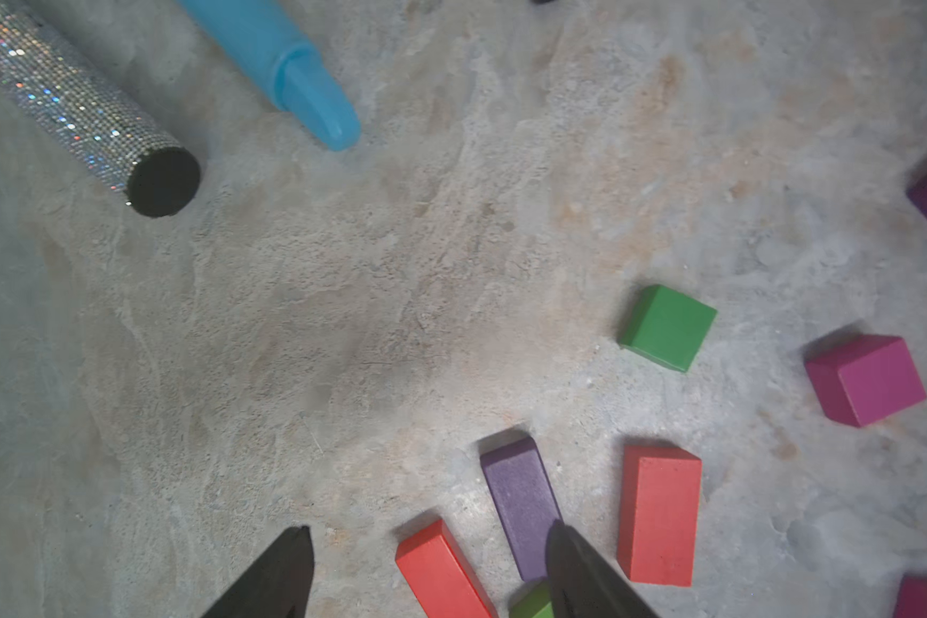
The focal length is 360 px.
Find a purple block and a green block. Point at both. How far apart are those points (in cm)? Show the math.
Purple block: pixel (514, 468), depth ≈ 17.3 cm
Green block: pixel (531, 617), depth ≈ 17.9 cm
Gap in the image plane ≈ 7.3 cm
Depth gap = 17.9 - 17.3 = 0.6 cm
Total distance = sqrt(gap in the image plane^2 + depth gap^2) = sqrt(7.3^2 + 0.6^2) = 7.3 cm
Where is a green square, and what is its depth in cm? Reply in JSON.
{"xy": [670, 323], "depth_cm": 16.3}
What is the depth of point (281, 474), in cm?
19.7
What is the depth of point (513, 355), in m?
0.183
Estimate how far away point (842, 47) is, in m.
0.161
